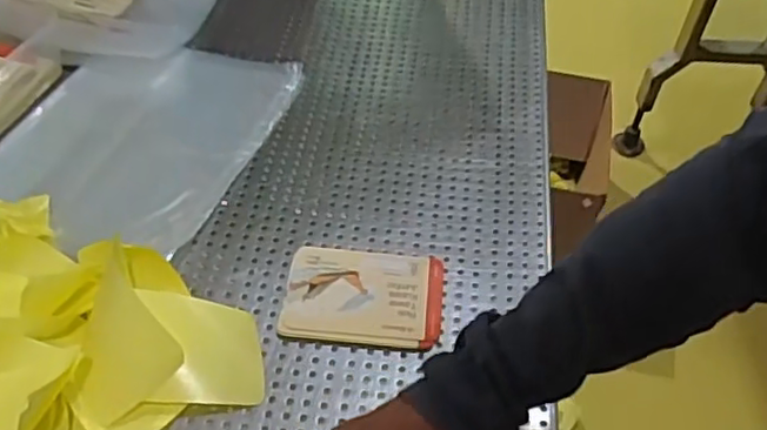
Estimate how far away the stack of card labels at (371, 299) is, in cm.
64.0
